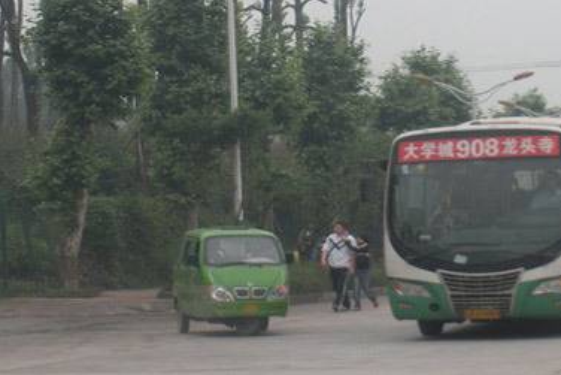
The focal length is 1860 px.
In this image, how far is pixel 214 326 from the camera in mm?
33920

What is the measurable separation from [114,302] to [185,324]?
1066cm

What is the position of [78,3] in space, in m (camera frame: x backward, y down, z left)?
(-42.52, -4.20, 4.62)

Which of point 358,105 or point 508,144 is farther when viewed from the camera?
point 358,105

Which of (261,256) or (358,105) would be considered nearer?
(261,256)

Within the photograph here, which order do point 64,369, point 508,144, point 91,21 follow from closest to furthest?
1. point 64,369
2. point 508,144
3. point 91,21

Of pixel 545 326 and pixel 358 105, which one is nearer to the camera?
pixel 545 326

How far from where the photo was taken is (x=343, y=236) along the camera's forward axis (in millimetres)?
39871

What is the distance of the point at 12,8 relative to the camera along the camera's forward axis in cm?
6952

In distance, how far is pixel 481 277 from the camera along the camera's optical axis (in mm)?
26642

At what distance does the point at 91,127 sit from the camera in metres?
43.6

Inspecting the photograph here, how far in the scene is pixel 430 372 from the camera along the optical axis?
20.7 meters

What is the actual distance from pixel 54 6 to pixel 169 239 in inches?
363

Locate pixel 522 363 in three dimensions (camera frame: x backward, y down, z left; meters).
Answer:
(-21.90, 2.07, -2.85)

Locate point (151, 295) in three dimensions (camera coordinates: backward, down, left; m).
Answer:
(-45.68, 2.63, 3.16)

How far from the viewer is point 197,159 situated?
44.9 m

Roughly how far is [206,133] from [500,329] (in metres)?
14.7

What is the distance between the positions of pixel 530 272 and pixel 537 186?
1.45 metres

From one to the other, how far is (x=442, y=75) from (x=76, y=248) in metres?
29.8

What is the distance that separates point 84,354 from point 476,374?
7.75 meters

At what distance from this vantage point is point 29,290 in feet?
148

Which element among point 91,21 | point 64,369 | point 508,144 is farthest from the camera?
point 91,21

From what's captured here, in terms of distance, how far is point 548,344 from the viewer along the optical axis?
84.4 ft
